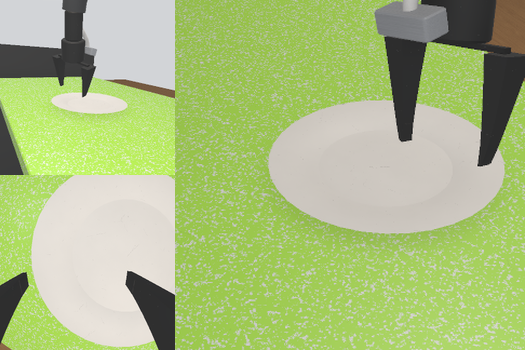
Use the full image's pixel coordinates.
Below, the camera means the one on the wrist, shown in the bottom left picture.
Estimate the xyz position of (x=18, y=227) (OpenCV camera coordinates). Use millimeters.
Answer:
(-105, -55, 179)

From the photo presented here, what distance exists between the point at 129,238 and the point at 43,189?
140 mm

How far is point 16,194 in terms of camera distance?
175mm

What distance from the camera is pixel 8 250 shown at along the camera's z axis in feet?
0.606

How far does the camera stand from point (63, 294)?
0.168 meters

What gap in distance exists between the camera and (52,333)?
188mm

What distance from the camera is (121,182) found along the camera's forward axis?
0.147 m

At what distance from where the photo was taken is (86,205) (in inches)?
6.20

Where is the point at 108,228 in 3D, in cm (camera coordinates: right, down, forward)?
(2.6, -4.1, 16.1)

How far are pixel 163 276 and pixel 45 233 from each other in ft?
0.535

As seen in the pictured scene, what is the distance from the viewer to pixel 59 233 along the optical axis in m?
0.162

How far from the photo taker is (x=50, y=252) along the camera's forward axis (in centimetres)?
16.5
